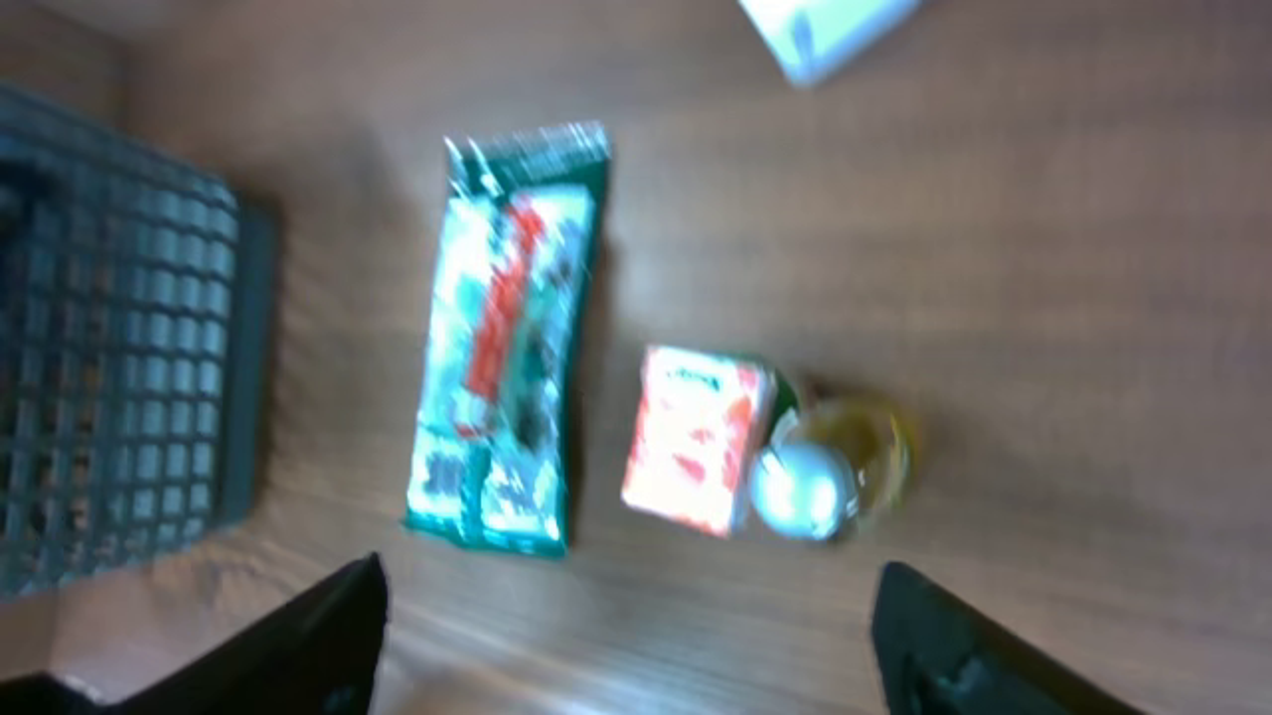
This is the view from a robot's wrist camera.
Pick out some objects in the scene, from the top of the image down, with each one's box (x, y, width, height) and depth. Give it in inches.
1. dark green plastic basket: [0, 83, 274, 517], 20.1 in
2. green snack packet: [405, 123, 205, 433], 17.9 in
3. red and white box: [622, 346, 153, 190], 11.0 in
4. yellow bottle: [751, 397, 161, 143], 8.1 in

